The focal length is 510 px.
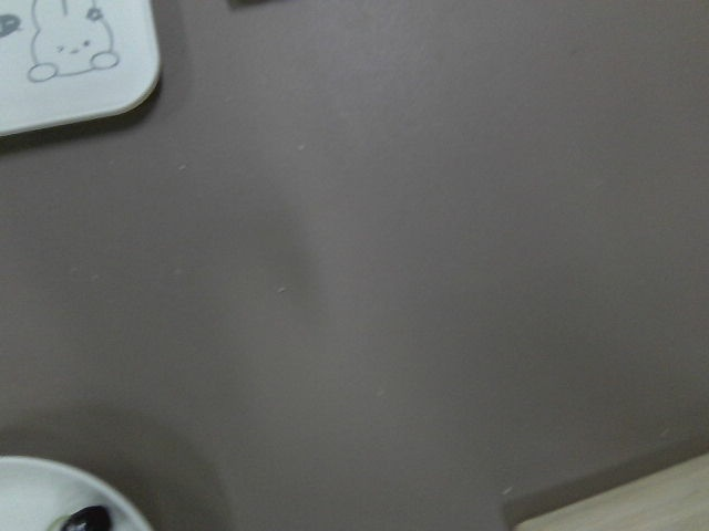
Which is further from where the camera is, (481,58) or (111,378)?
(481,58)

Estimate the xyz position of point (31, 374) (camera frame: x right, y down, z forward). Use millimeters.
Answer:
(-202, 69, 319)

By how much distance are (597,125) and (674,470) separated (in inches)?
8.87

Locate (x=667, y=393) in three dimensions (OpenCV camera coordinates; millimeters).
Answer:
(204, 85, 334)

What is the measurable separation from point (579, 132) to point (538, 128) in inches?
1.08

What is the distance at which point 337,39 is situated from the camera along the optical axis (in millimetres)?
344

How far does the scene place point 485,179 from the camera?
1.109 ft

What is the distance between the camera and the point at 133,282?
326mm

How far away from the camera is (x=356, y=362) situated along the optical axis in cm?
32.8

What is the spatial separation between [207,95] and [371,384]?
217mm

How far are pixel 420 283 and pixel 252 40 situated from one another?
0.647 ft

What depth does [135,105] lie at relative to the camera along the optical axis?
1.097ft

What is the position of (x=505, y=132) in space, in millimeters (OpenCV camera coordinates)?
(100, -88, 341)

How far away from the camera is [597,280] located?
33.5cm

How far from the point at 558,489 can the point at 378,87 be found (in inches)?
11.24

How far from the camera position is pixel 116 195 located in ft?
1.08

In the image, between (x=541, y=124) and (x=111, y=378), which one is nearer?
(x=111, y=378)

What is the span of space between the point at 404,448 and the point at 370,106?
0.22 m

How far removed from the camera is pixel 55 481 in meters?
0.30

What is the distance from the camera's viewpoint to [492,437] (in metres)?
0.33
